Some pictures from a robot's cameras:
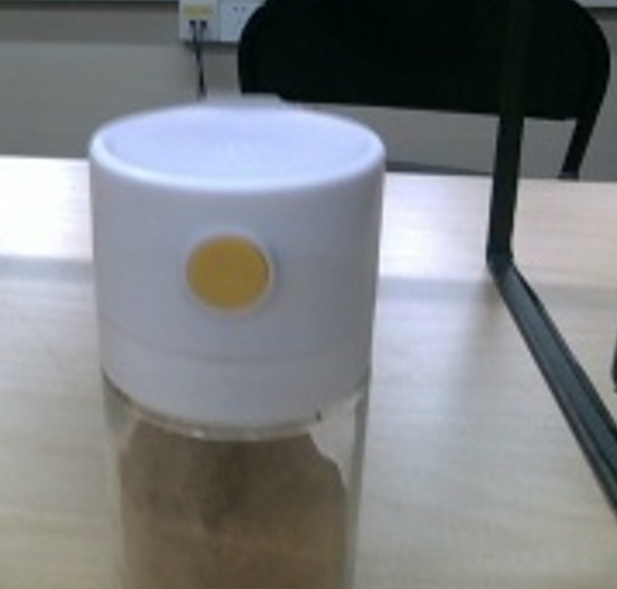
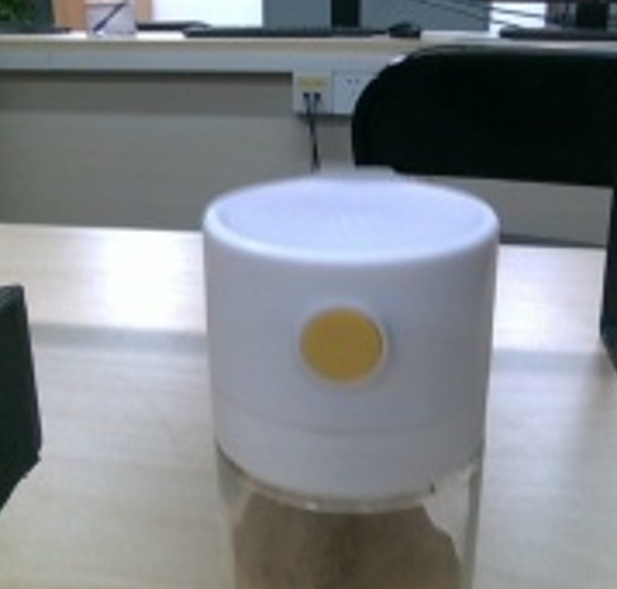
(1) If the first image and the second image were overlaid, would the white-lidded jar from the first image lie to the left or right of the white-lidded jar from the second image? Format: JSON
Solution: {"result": "left"}
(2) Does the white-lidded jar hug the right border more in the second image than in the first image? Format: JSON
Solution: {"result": "yes"}
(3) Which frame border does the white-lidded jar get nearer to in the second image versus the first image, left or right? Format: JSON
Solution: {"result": "right"}
